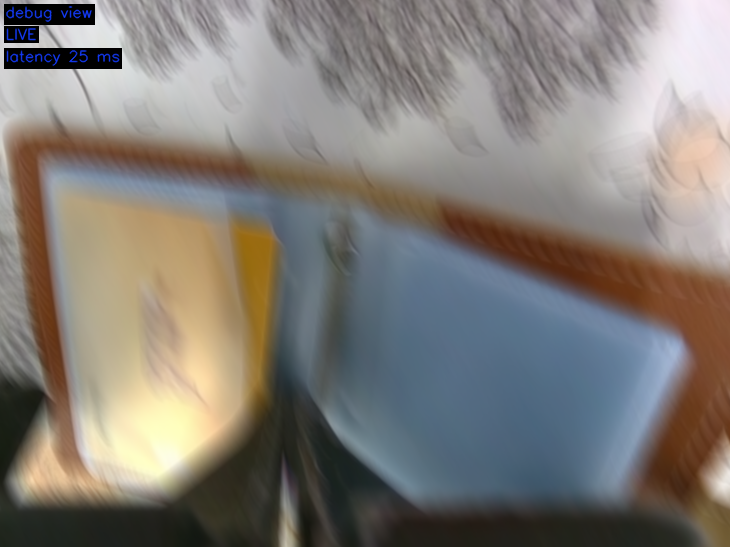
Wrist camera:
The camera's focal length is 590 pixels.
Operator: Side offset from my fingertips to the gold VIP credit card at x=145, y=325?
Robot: Left 3.5 cm
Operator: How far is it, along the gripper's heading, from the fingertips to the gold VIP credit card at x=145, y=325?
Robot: 1.2 cm
